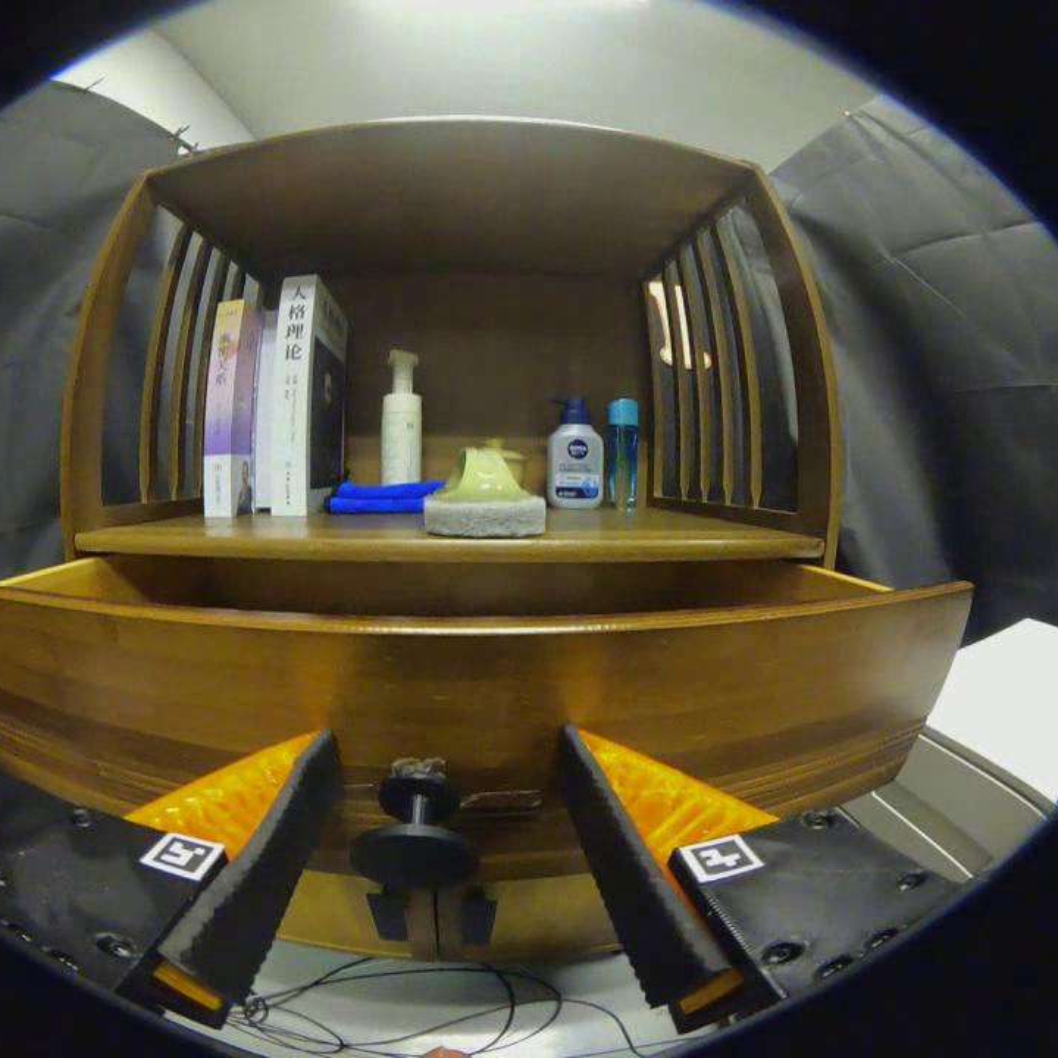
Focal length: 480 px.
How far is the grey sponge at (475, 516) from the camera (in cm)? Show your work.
True span ≈ 7.1 cm
Edges: (425, 517), (545, 516)
Span in the image = √((545 - 425)² + (517 - 516)²) = 120 px
Depth = focal length · true span / span in the image = 480 · 7.1 / 120 = 28.4 cm
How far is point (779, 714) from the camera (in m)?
0.144
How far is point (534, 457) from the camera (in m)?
0.598
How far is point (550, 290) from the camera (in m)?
0.565
